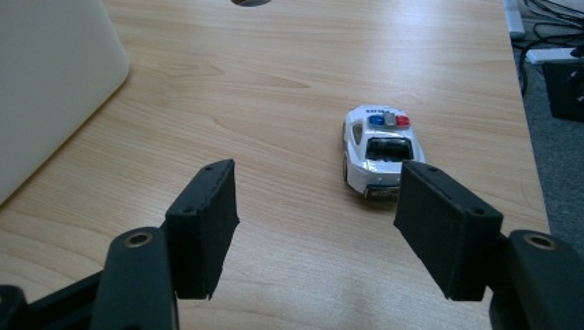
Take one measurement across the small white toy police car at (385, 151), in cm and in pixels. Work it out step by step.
Physical size: about 3.9 cm
Edges: (345, 151), (422, 151)
Size in pixels = 422 - 345 = 77 px
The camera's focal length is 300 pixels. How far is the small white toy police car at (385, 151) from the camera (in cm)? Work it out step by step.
Depth = focal length * physical size / size in pixels = 300 * 3.9 / 77 = 15.2 cm
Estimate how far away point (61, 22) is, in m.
0.17
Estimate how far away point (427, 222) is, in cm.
8.3
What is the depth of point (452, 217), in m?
0.07
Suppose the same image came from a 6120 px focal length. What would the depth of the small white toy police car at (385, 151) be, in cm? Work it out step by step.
Depth = focal length * physical size / size in pixels = 6120 * 3.9 / 77 = 310.0 cm
